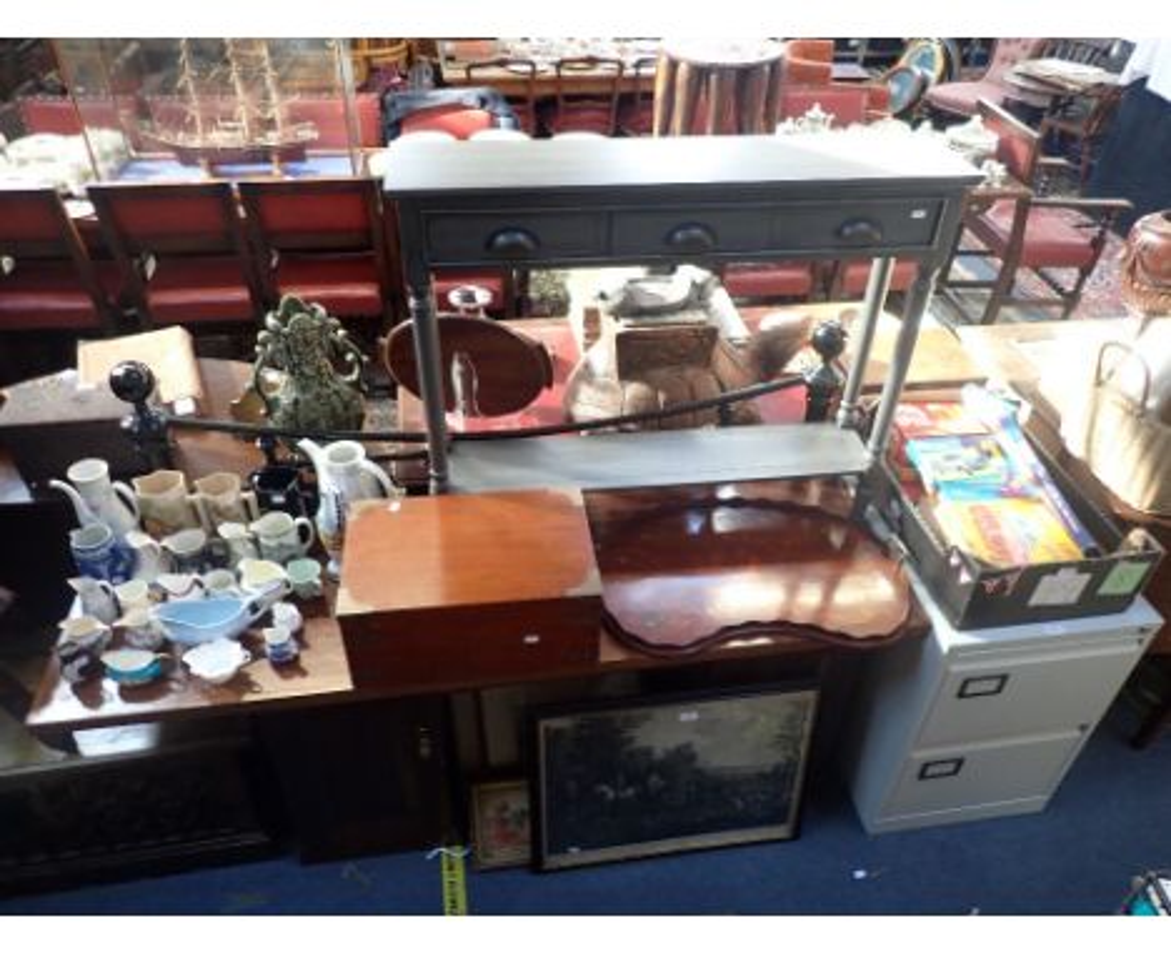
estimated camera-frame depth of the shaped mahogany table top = 2.39 m
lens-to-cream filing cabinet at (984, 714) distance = 2.49 m
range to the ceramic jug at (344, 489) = 2.34 m
